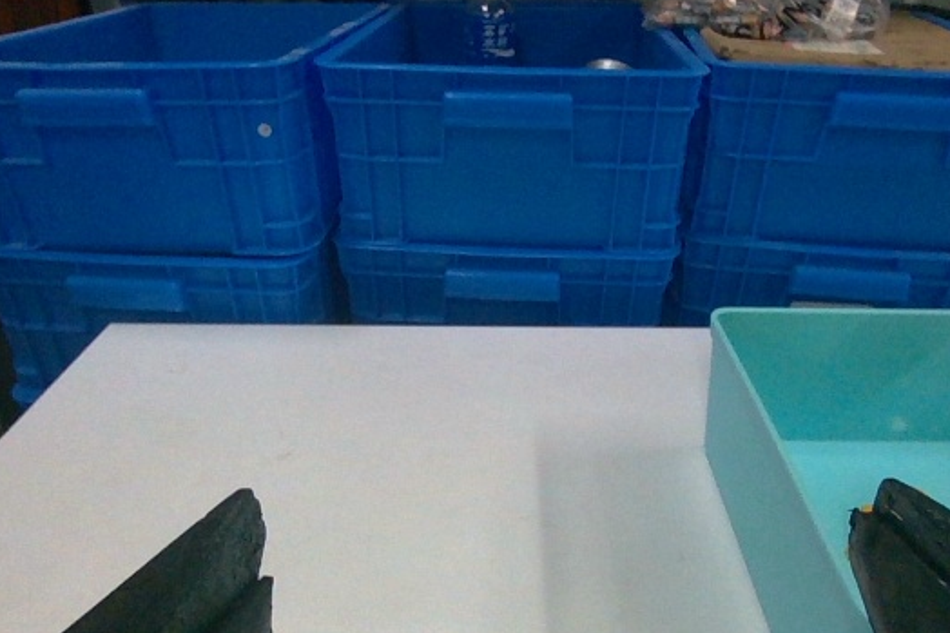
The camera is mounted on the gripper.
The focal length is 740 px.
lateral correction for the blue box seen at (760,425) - Right
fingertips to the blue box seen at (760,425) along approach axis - 21.2 cm
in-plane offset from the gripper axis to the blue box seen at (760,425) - Right 11.8 cm; down 15.1 cm
